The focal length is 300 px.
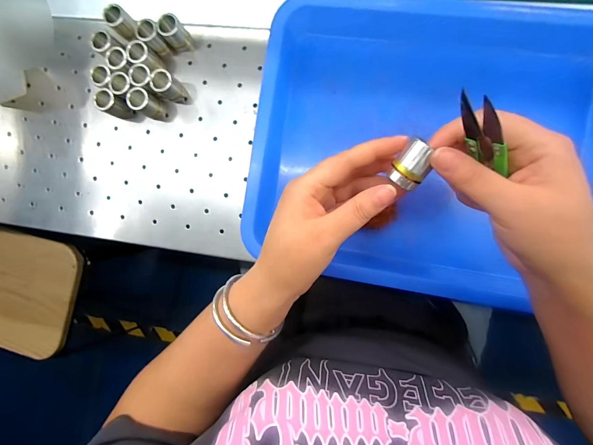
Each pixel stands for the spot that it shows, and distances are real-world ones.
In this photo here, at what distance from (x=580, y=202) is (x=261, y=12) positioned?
0.33 meters

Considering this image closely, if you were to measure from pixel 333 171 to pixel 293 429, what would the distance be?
172 mm

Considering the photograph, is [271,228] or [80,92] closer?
[271,228]

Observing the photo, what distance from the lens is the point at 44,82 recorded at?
353mm

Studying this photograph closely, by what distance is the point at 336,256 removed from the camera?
28.3 cm

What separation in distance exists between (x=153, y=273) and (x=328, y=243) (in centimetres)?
97.4

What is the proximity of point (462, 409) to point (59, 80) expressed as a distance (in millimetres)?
506

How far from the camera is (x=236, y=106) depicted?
12.73 inches

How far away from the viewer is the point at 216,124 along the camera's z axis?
1.070 feet

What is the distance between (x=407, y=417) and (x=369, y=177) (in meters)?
0.17

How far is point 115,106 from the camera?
0.32m

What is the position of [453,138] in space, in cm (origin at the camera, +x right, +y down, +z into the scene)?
(9.5, -5.1, 18.2)

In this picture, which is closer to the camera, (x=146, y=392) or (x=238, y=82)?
(x=146, y=392)

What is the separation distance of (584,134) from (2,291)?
107.3cm

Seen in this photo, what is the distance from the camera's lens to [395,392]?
8.77 inches

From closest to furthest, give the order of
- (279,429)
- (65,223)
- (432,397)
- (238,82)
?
(279,429)
(432,397)
(238,82)
(65,223)

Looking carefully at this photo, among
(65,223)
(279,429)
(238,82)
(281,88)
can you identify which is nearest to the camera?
(279,429)

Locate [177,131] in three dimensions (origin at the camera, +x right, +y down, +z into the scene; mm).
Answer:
(-131, -101, 331)

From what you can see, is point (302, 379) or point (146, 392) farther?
point (146, 392)

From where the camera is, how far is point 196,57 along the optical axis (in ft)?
1.09

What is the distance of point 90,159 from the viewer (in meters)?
0.34

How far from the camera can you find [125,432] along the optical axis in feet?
0.83

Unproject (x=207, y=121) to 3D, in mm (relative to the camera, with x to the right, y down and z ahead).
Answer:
(-96, -110, 327)
